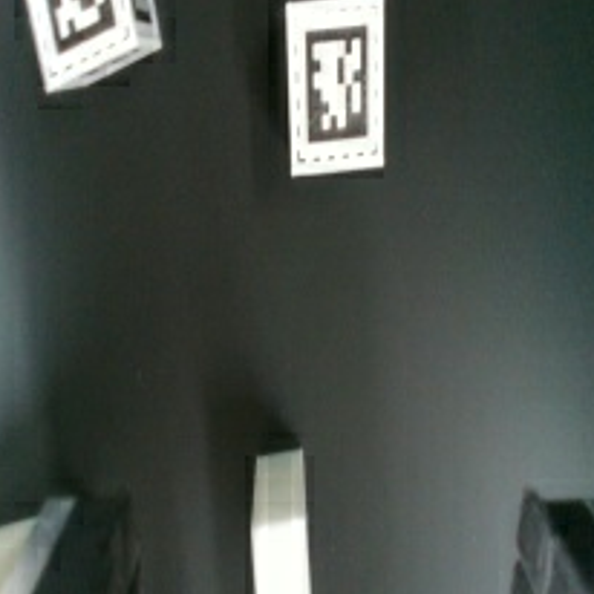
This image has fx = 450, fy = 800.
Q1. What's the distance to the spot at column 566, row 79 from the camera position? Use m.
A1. 0.179 meters

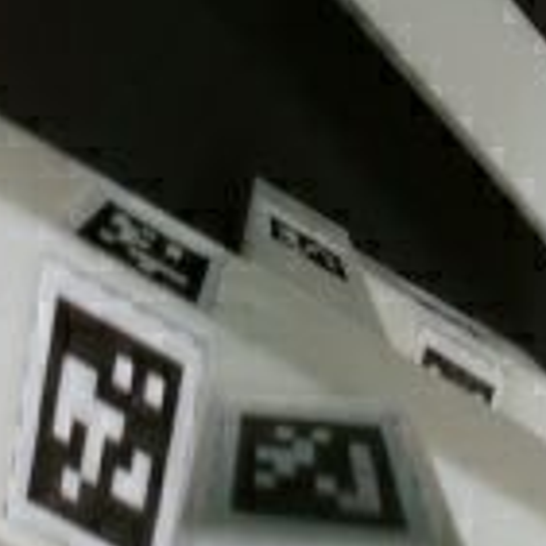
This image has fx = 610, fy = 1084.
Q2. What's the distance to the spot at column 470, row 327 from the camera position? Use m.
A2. 0.186 meters

